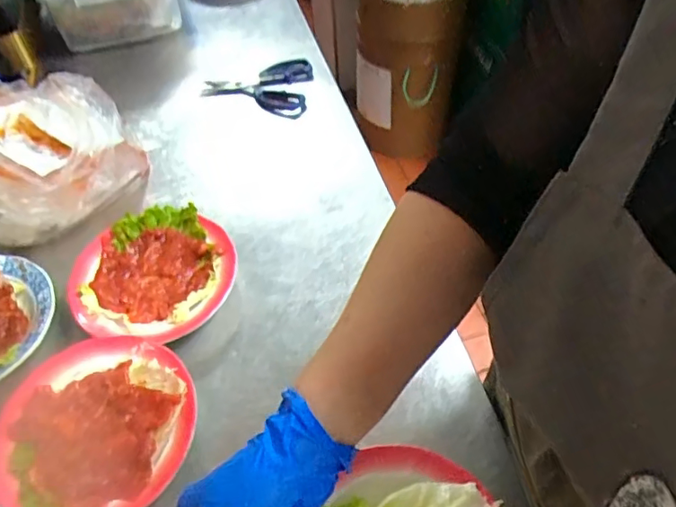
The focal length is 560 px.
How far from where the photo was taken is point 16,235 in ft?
1.980

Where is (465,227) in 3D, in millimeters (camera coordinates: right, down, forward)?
(79, -16, 349)

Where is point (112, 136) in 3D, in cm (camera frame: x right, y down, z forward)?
(-25.9, -13.5, 64.2)

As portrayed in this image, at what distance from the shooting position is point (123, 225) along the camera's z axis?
59.4 centimetres

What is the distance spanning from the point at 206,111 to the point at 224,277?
12.67 inches

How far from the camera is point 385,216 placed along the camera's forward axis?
0.642 metres

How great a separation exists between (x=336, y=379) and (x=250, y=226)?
34.1 cm

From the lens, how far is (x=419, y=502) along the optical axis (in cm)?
41.7

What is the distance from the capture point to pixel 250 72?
80.3cm

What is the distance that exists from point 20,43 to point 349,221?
489 millimetres

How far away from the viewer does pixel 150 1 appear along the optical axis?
824 mm

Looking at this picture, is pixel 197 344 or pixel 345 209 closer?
pixel 197 344

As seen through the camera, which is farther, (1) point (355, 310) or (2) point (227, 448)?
(2) point (227, 448)

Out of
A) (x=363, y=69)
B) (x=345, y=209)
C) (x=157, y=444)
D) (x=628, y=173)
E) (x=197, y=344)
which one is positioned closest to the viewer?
(x=628, y=173)

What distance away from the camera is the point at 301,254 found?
0.609 metres

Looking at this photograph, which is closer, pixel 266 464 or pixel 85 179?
pixel 266 464

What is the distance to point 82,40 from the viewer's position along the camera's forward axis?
32.40 inches

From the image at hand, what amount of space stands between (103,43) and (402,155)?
994mm

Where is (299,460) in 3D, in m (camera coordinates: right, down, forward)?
(-0.022, 0.115, 0.312)

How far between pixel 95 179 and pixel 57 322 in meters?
0.152

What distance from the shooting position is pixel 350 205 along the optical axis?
2.115 feet

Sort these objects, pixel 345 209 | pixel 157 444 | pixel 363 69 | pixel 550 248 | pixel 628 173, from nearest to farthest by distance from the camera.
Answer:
pixel 628 173 < pixel 550 248 < pixel 157 444 < pixel 345 209 < pixel 363 69

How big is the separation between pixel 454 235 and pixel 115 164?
444mm
